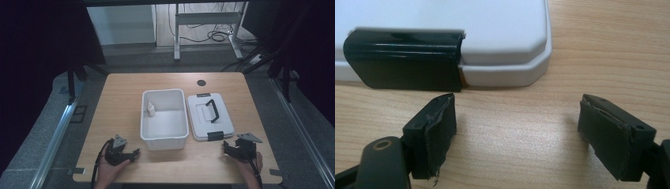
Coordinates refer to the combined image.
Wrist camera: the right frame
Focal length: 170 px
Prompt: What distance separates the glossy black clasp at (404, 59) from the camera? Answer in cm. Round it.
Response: About 10 centimeters from the camera.

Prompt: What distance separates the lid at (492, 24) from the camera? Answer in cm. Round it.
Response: About 11 centimeters from the camera.

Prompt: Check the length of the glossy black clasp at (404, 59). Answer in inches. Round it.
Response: 3 inches end to end.

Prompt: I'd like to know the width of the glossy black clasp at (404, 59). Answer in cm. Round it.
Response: 4 centimeters wide.

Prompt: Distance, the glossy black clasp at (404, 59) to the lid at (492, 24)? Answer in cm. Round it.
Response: About 6 centimeters apart.

